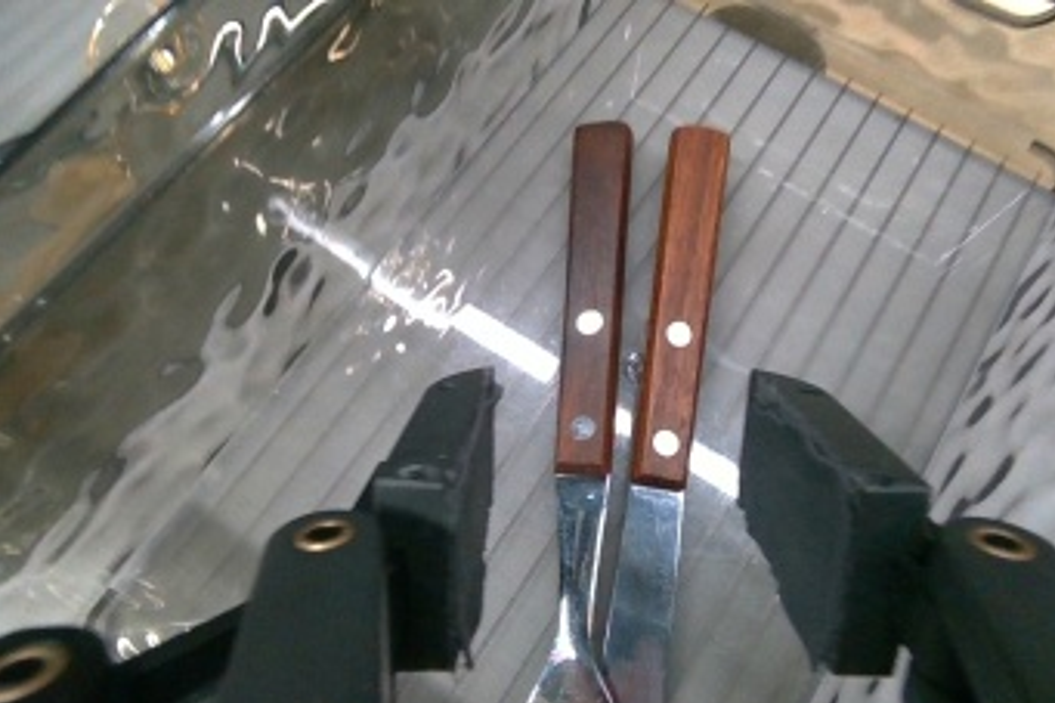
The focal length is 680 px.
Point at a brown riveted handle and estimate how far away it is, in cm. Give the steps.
Position in the image: (697, 156)
Opposite edges: (653, 304), (706, 310)
Apparent span = sqrt((706 - 653)^2 + (310 - 304)^2) = 53 px
Actual span: about 1.3 cm
Distance = focal length * actual span / apparent span = 680 * 1.3 / 53 = 16.7 cm
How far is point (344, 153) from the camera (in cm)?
14.4
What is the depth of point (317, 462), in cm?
16.6
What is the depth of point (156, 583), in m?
0.158
